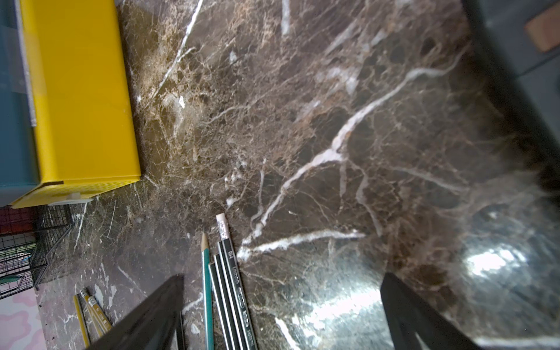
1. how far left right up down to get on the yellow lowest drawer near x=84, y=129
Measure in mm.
left by 180, then up by 43
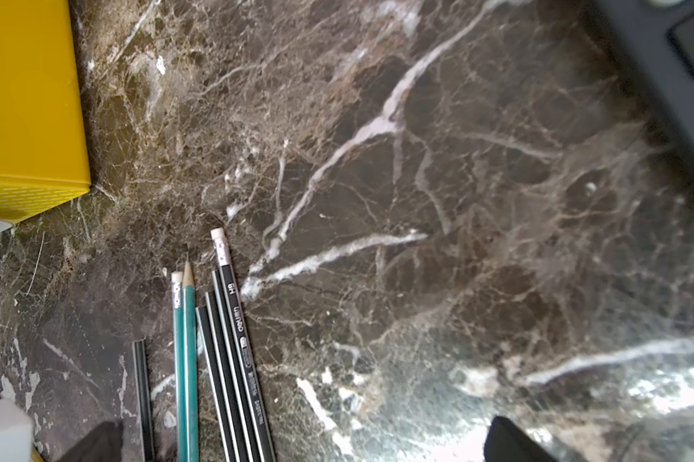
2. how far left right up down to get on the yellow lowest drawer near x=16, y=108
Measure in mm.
left by 173, then up by 56
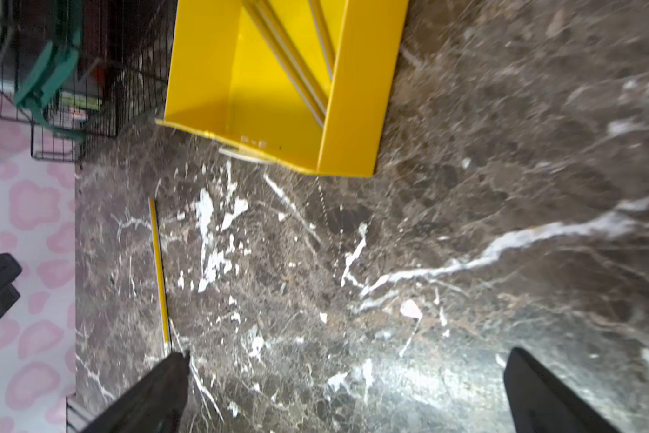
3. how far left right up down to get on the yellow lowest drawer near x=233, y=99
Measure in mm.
left by 107, then up by 26
